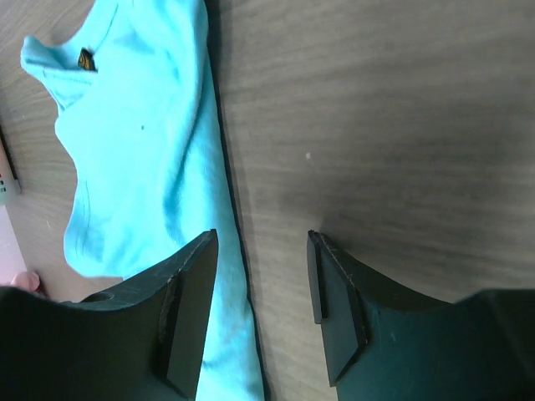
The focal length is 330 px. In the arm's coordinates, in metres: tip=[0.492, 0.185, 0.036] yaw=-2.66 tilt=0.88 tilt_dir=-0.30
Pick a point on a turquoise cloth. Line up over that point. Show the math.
Turquoise cloth: pixel (138, 127)
Going straight down, the gripper lands at: (286, 228)
Offset right in the picture ≈ -0.096 m
Offset up in the picture ≈ 0.045 m
Picture right, in the arm's axes = (cos(yaw), sin(yaw)) = (cos(-2.66), sin(-2.66)) = (-0.886, -0.463)
Picture up, in the arm's axes = (-sin(yaw), cos(yaw)) = (0.463, -0.886)
Move = offset right × picture right + offset up × picture up = -0.096 × (-0.886, -0.463) + 0.045 × (0.463, -0.886) = (0.106, 0.005) m
Target = tip + move = (0.492, 0.185) + (0.106, 0.005) = (0.598, 0.190) m
Distance to move = √(0.106² + 0.005²) = 0.106 m
Already lined up (within 0.02 m)? 0.106 ≥ 0.02, so no
